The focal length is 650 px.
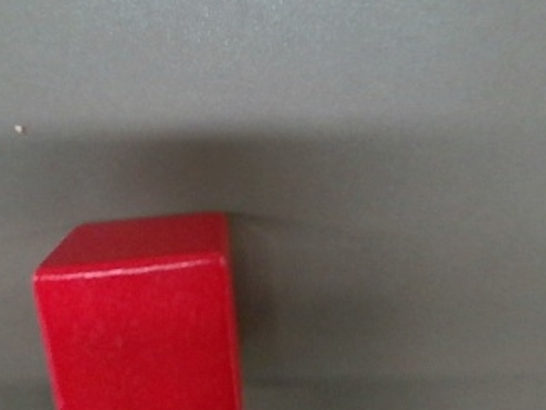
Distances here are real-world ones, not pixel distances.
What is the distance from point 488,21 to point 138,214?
0.12 metres

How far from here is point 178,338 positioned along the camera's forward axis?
0.17 metres

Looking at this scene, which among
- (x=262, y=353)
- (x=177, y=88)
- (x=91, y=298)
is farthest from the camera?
(x=262, y=353)

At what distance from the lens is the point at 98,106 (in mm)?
196

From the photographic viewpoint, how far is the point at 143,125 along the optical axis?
0.20 m

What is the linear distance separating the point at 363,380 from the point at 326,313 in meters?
0.03

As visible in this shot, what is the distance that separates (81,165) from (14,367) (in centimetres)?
7.4

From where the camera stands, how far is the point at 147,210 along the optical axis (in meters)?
0.20

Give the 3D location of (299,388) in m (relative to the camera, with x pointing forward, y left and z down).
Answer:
(0.221, -0.009, 0.063)

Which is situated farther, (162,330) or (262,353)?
(262,353)

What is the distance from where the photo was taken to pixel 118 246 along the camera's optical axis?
177mm

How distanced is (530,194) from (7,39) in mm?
166

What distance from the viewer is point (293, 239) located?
20.9cm

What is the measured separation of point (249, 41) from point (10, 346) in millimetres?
126

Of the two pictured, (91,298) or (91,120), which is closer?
(91,298)

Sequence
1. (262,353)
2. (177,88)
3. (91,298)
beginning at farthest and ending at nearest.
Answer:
(262,353), (177,88), (91,298)

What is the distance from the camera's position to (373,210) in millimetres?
209

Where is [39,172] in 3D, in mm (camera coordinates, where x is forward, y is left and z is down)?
(199, 73, -10)

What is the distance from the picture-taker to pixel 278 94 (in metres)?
0.20

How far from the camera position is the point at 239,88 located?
198mm

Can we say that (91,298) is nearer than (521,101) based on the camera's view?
Yes

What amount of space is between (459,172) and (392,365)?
6.8 cm

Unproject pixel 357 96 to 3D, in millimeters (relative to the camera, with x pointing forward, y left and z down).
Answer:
(201, -25, -32)
